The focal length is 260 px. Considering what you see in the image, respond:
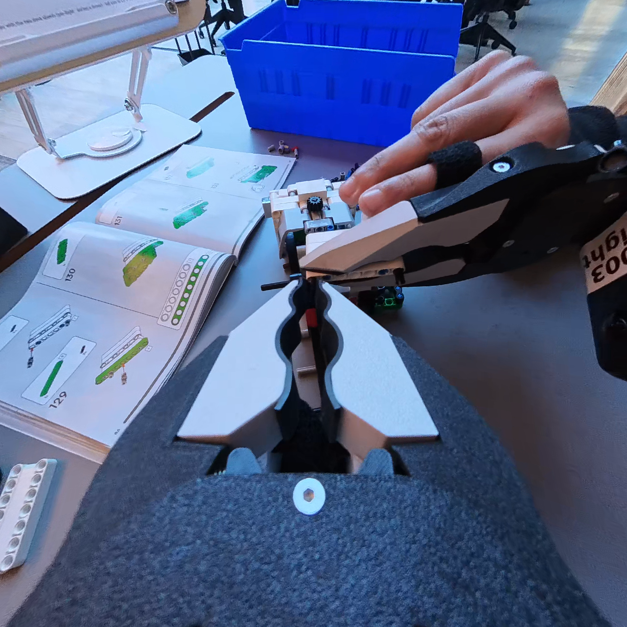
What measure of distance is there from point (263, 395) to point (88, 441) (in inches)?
7.64

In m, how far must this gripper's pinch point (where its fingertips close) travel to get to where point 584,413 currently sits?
0.216

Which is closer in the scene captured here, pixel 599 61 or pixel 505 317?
pixel 505 317

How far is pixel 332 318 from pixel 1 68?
36.4 centimetres

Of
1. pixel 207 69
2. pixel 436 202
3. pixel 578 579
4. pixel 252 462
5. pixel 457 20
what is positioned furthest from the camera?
pixel 207 69

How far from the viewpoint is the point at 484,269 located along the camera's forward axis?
0.568ft

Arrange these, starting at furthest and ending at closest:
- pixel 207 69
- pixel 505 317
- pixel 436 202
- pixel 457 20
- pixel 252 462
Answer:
1. pixel 207 69
2. pixel 457 20
3. pixel 505 317
4. pixel 436 202
5. pixel 252 462

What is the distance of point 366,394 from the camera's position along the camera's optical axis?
0.075 meters

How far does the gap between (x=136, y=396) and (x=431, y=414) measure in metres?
0.211

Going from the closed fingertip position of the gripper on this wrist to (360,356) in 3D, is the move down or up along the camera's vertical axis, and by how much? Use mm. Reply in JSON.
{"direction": "down", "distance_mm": 29}

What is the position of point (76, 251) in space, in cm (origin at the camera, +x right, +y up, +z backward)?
(-23.0, 6.0, -25.5)

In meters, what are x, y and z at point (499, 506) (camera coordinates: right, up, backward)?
(0.037, -0.038, -0.052)

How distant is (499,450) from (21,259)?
425mm

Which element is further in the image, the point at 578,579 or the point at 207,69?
the point at 207,69

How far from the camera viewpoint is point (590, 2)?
3139 mm

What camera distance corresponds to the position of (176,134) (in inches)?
15.81

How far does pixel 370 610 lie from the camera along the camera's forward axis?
0.123 ft

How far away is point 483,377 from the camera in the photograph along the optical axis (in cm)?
20.4

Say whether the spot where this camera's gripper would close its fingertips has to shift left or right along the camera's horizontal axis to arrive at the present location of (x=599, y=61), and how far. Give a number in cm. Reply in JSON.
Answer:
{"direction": "right", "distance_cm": 253.5}

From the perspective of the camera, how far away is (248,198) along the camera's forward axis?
1.048ft

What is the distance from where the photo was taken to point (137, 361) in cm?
21.3

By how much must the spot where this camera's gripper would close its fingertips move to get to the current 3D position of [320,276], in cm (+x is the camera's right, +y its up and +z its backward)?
(0.4, 0.7, 0.3)

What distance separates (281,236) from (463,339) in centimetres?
17.5

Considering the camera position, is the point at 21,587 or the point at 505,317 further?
the point at 505,317

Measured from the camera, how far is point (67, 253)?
255mm

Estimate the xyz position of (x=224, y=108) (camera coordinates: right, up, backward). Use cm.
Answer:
(-15.3, 35.3, -45.2)

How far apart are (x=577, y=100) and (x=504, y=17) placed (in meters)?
1.996
